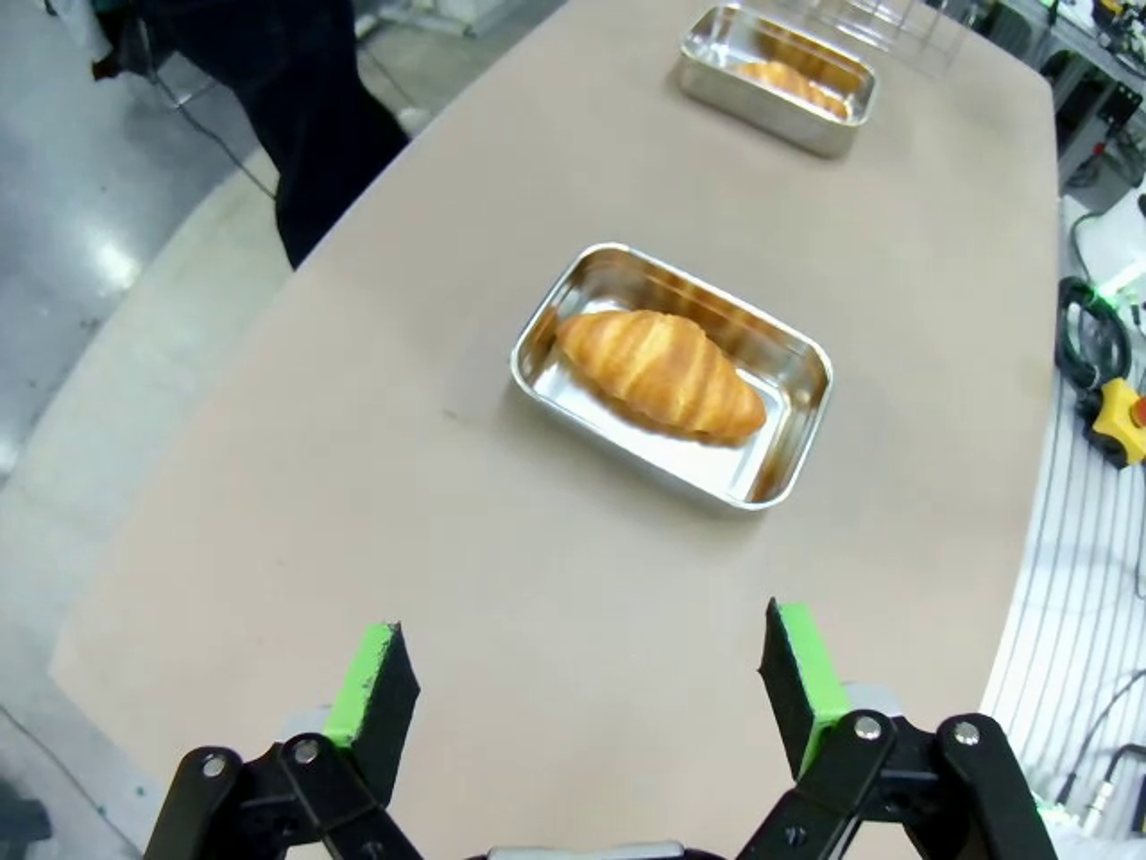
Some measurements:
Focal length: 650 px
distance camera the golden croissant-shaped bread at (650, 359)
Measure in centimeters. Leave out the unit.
40.4
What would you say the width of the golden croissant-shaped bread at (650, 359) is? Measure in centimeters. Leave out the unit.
7.0
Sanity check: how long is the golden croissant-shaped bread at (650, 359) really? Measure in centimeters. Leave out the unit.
12.8
